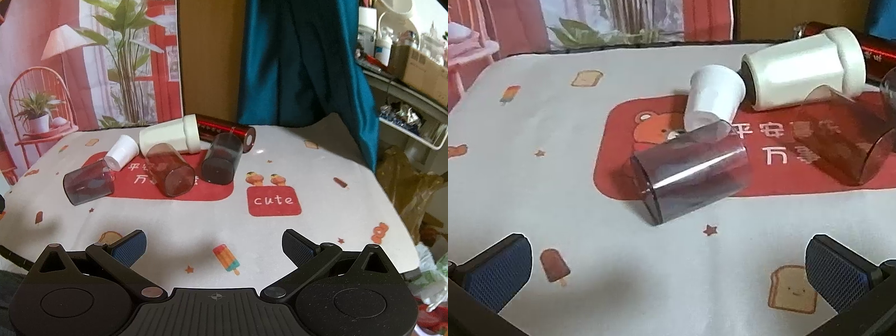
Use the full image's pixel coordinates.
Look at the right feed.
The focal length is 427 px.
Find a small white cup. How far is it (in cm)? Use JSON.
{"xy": [715, 96], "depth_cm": 44.4}
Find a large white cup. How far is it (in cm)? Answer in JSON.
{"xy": [804, 75], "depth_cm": 45.9}
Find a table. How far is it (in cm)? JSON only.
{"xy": [653, 301], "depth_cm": 31.5}
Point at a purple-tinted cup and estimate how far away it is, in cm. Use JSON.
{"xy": [689, 174], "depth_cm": 35.5}
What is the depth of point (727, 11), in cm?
84.7
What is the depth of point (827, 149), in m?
0.419
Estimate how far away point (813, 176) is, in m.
0.408
